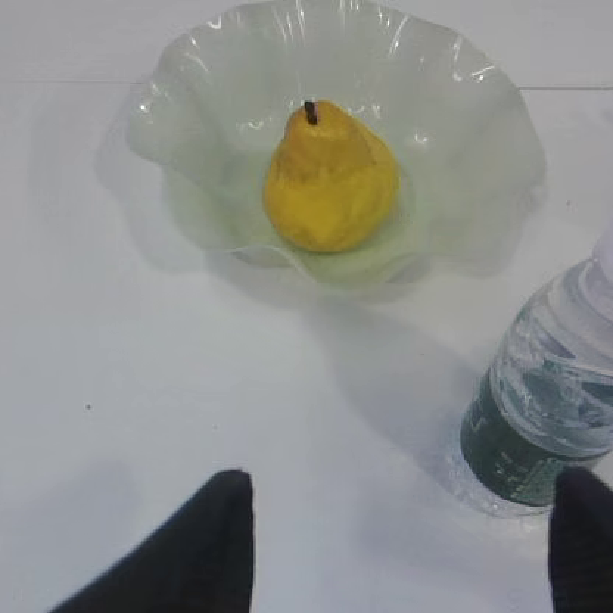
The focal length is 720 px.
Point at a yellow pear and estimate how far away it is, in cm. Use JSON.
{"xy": [332, 183], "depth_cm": 36.0}
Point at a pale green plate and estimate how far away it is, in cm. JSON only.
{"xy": [217, 102], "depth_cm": 42.3}
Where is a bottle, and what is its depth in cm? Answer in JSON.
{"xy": [584, 360], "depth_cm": 24.0}
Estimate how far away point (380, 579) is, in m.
0.318
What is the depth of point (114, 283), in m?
0.381
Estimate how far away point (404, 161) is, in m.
0.451
